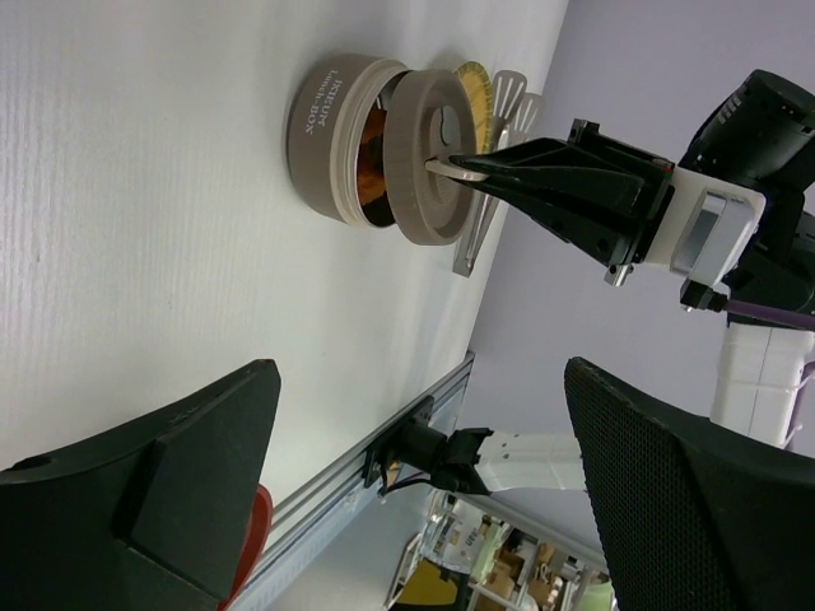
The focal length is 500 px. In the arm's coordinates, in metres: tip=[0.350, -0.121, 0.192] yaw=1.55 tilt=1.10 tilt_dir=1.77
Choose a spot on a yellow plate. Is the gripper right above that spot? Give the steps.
Yellow plate: pixel (474, 77)
Going straight down, the gripper lands at: (62, 235)
Error right in the image ≈ 0.412 m
Error up in the image ≈ -0.025 m, ignoring height (the point only appears above the landing spot because of the viewpoint)
Image right, in the arm's axes = (cos(yaw), sin(yaw)) = (cos(1.55), sin(1.55)) = (0.021, 1.000)
Image up, in the arm's axes = (-sin(yaw), cos(yaw)) = (-1.000, 0.021)
Move = error right × image right + error up × image up = 0.412 × (0.021, 1.000) + (-0.025) × (-1.000, 0.021) = (0.034, 0.411) m
Target = tip + move = (0.350, -0.121) + (0.034, 0.411) = (0.384, 0.290) m
Distance to move = √(0.034² + 0.411²) = 0.412 m
Lined up (within 0.02 m)? 0.412 ≥ 0.02, so no
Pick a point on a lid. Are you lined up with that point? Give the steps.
Lid: pixel (428, 126)
Going straight down, the gripper lands at: (62, 235)
Error right in the image ≈ 0.180 m
Error up in the image ≈ 0.005 m
Image right, in the arm's axes = (cos(yaw), sin(yaw)) = (cos(1.55), sin(1.55)) = (0.021, 1.000)
Image up, in the arm's axes = (-sin(yaw), cos(yaw)) = (-1.000, 0.021)
Move = error right × image right + error up × image up = 0.180 × (0.021, 1.000) + 0.005 × (-1.000, 0.021) = (-0.001, 0.180) m
Target = tip + move = (0.350, -0.121) + (-0.001, 0.180) = (0.349, 0.059) m
Distance to move = √((-0.001)² + 0.180²) = 0.180 m
Lined up (within 0.02 m)? 0.180 ≥ 0.02, so no
